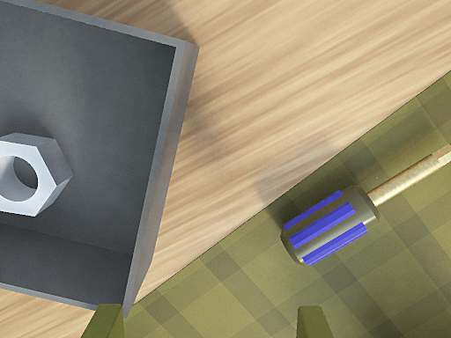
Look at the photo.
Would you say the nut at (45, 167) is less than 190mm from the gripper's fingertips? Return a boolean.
true

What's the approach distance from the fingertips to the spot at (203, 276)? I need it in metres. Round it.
0.06m along the approach axis.

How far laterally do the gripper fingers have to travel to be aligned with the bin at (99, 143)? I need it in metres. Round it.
0.06m left, approximately.

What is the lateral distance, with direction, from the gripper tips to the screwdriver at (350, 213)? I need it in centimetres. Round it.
About 7cm right, I think.

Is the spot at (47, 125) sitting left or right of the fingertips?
Left, I think.

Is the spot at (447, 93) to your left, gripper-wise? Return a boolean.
false

